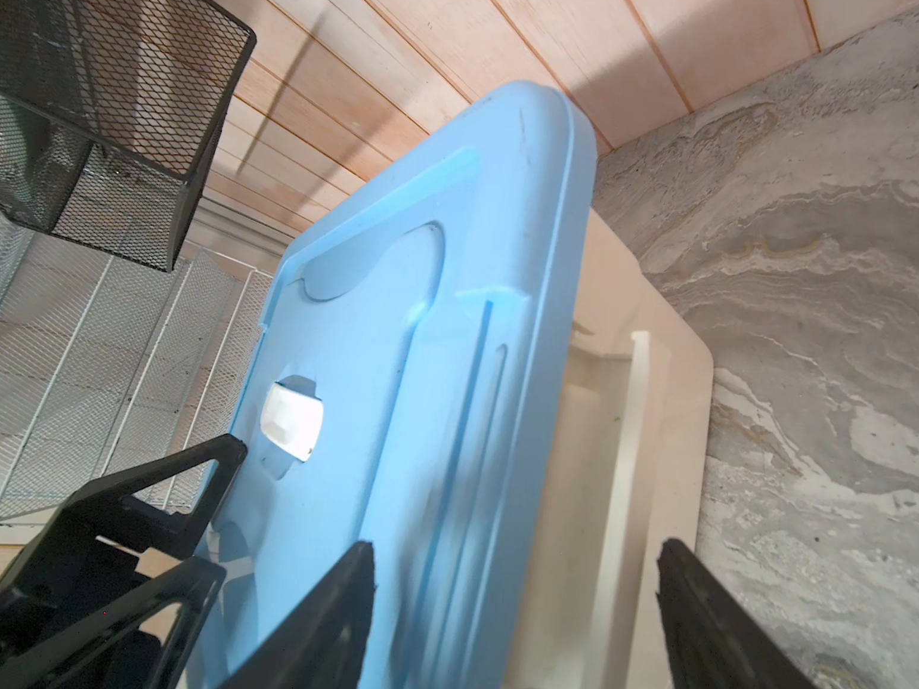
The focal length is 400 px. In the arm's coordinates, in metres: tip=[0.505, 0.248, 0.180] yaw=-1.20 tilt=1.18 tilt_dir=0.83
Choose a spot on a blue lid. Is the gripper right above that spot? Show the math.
Blue lid: at (417, 319)
Where the gripper would land: (509, 562)
Error right in the picture ≈ -0.026 m
Error up in the picture ≈ 0.066 m
Picture right, in the arm's axes = (cos(yaw), sin(yaw)) = (cos(-1.20), sin(-1.20)) = (0.362, -0.932)
Picture up, in the arm's axes = (-sin(yaw), cos(yaw)) = (0.932, 0.362)
Move = error right * picture right + error up * picture up = -0.026 * (0.362, -0.932) + 0.066 * (0.932, 0.362) = (0.052, 0.048) m
Goal = tip + move = (0.505, 0.248) + (0.052, 0.048) = (0.557, 0.296) m
Distance to move = sqrt(0.052^2 + 0.048^2) = 0.071 m
Lined up (within 0.02 m)? 0.071 >= 0.02, so no
